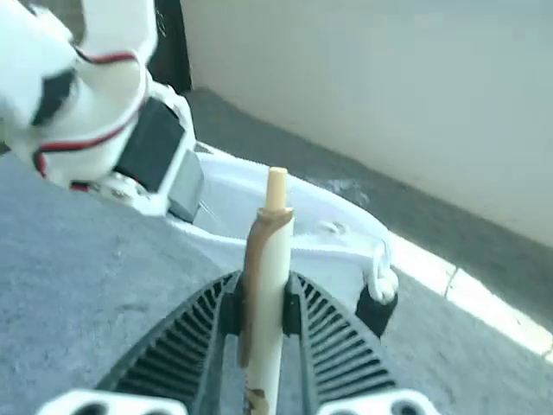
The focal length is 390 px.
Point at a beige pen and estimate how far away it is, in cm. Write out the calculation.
Position in the image: (265, 233)
Opposite edges: (244, 289), (283, 293)
Size in the image = √((283 - 244)² + (293 - 289)²) = 39 px
Physical size ≈ 1.2 cm
Depth = focal length · physical size / size in the image = 390 · 1.2 / 39 = 12.0 cm
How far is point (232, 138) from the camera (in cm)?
60.7
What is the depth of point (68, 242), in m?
0.42
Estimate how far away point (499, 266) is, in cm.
41.2
